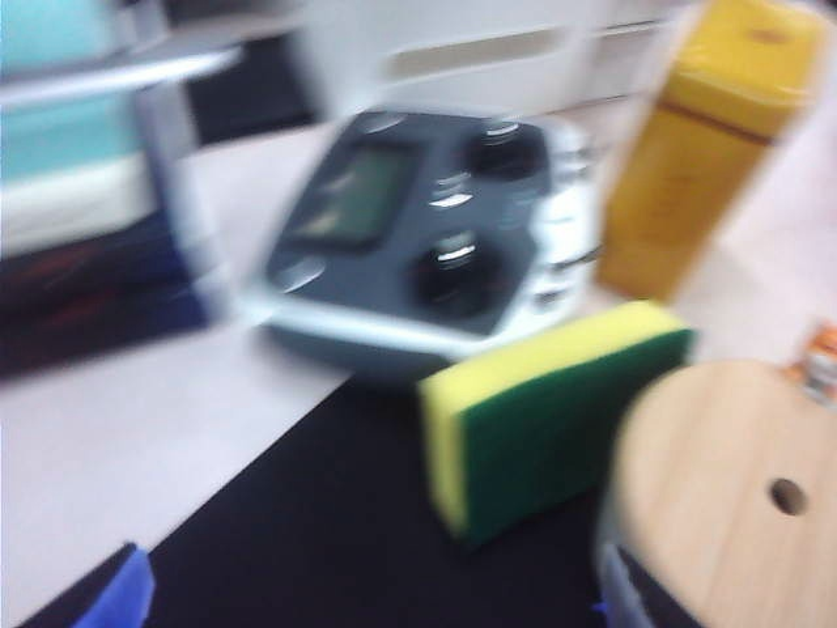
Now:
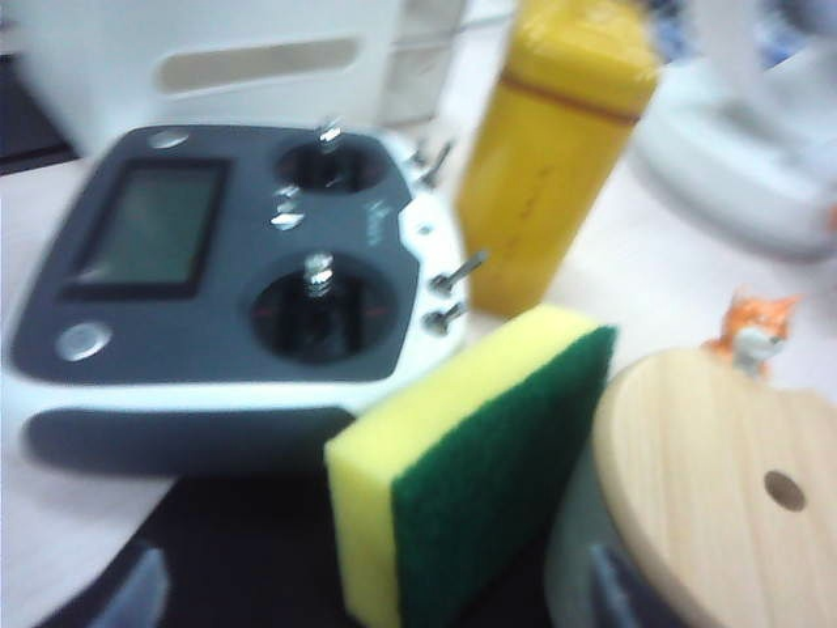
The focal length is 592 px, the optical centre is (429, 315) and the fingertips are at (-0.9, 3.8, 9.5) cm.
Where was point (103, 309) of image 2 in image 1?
[314, 254]
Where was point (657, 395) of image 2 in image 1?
[697, 396]
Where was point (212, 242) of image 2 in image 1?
[396, 212]
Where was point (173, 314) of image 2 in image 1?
[356, 264]
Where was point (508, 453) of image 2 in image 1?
[565, 414]
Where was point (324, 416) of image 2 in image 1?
[433, 359]
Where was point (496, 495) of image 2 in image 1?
[553, 444]
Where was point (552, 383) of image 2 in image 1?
[622, 367]
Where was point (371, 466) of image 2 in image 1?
[448, 402]
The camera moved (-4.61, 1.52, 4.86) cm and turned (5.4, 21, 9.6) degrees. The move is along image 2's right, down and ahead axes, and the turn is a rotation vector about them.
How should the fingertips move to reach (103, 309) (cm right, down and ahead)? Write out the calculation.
Same point in image 1: (314, 254)
Lens distortion: small
Without the rotation = (314, 254) rotated by (-5.4, -21, -9.6) degrees = (56, 349)
Parallax in x = 56 - 103 = -47 px
Pixels from centre = 56 - 429 = -373 px
Depth = (focal length * move right - pixels from centre * move ahead) / parallax = (592 * (-4.61) - (-373) * 4.86) / (-47) = (-2729.12 - (-1812.78)) / (-47) = -916.34 / (-47) = 19.5 cm
Right of the camera = (x - centre x) * depth / focal length = (103 - 429) * 19.5 / 592 = -10.7 cm
Down from the camera = (y - centre y) * depth / focal length = (309 - 315) * 19.5 / 592 = -0.2 cm
Offset = (right, down, depth) - fingertips = (-10.7, -0.2, 19.5) - (-0.9, 3.8, 9.5) = (-9.8, -4.0, 10.0) cm
Between the fingers? no
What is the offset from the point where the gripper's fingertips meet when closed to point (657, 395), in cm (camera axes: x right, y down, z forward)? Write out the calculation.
Same point in image 1: (697, 396)
Lens distortion: small
Without the rotation = (697, 396) rotated by (-5.4, -21, -9.6) degrees = (480, 419)
Parallax in x = 480 - 657 = -177 px
Pixels from centre = 480 - 429 = 51 px
Depth = (focal length * move right - pixels from centre * move ahead) / parallax = (592 * (-4.61) - 51 * 4.86) / (-177) = (-2729.12 - 247.86) / (-177) = -2976.98 / (-177) = 16.8 cm
Right of the camera = (x - centre x) * depth / focal length = (657 - 429) * 16.8 / 592 = 6.5 cm
Down from the camera = (y - centre y) * depth / focal length = (395 - 315) * 16.8 / 592 = 2.3 cm
Offset = (right, down, depth) - fingertips = (6.5, 2.3, 16.8) - (-0.9, 3.8, 9.5) = (7.4, -1.5, 7.3) cm
Between the fingers? no
